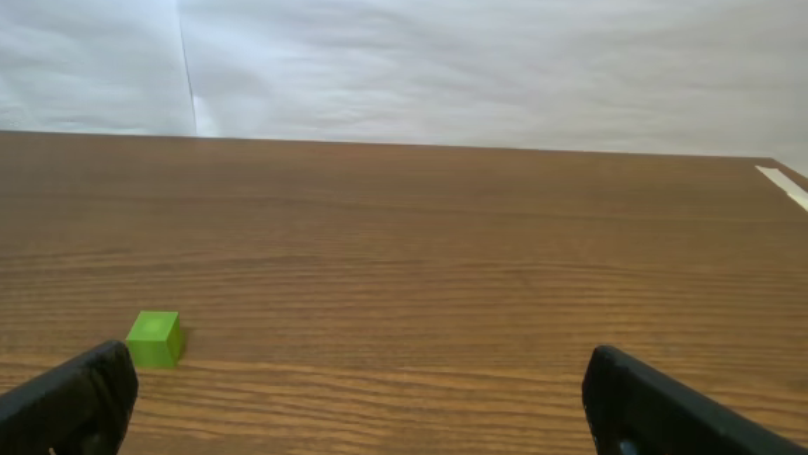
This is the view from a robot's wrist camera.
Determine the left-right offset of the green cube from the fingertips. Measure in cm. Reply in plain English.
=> Around 13.4cm left.
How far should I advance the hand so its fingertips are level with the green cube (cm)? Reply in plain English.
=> Estimated 15.2cm.
